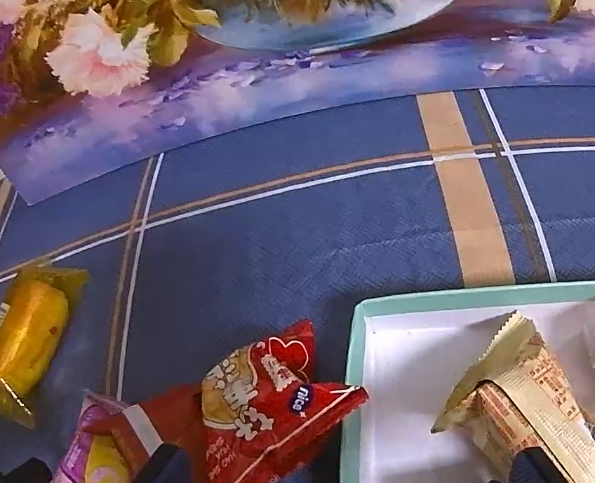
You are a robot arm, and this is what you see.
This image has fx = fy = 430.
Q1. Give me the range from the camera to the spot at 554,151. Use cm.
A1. Roughly 22.4 centimetres from the viewpoint.

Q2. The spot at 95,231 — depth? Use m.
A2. Approximately 0.302 metres.

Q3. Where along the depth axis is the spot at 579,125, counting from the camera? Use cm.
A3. I'd estimate 23.0 centimetres.

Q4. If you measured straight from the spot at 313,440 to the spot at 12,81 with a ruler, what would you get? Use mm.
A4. Looks like 332 millimetres.

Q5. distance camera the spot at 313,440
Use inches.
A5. 5.6 inches, roughly.

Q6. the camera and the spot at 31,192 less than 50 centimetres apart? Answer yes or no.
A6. Yes.

